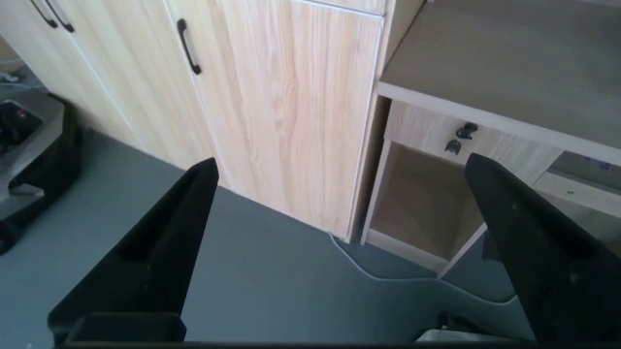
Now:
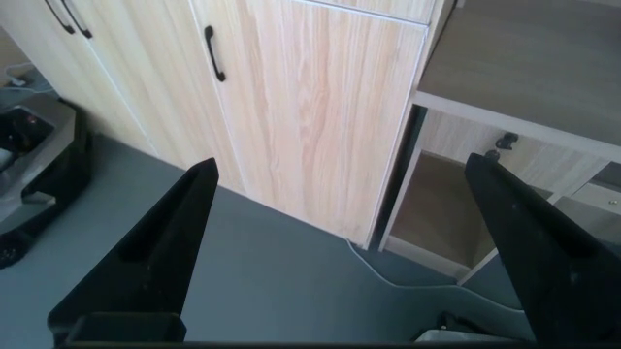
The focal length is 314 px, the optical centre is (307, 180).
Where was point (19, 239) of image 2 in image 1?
[8, 231]
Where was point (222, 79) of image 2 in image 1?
[198, 72]
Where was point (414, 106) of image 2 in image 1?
[379, 97]
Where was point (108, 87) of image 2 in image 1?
[93, 81]
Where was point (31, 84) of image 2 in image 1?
[24, 80]
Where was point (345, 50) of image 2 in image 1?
[309, 42]
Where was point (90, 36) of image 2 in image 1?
[72, 30]
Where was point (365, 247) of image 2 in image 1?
[347, 241]
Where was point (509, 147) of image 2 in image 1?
[469, 137]
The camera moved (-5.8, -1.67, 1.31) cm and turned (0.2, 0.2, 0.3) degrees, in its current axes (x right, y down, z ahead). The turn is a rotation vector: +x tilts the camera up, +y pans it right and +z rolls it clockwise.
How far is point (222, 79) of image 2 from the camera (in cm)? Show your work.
Match in image 1: (198, 72)
Lens distortion: small
Without the rotation = (198, 72) rotated by (-0.2, -0.2, -0.3) degrees = (196, 74)
Parallax in x = 196 - 222 = -26 px
Pixels from centre = 196 - 307 = -111 px
Depth = (focal length * move right - pixels from centre * move ahead) / parallax = (314 * (-5.8) - (-111) * 1.31) / (-26) = (-1821.2 - (-145.41)) / (-26) = -1675.79 / (-26) = 64.5 cm
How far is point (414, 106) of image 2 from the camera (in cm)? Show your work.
Match in image 1: (379, 97)
Lens distortion: small
Without the rotation = (379, 97) rotated by (-0.2, -0.2, -0.3) degrees = (377, 98)
Parallax in x = 377 - 414 = -37 px
Pixels from centre = 377 - 307 = 70 px
Depth = (focal length * move right - pixels from centre * move ahead) / parallax = (314 * (-5.8) - 70 * 1.31) / (-37) = (-1821.2 - 91.7) / (-37) = -1912.9 / (-37) = 51.7 cm
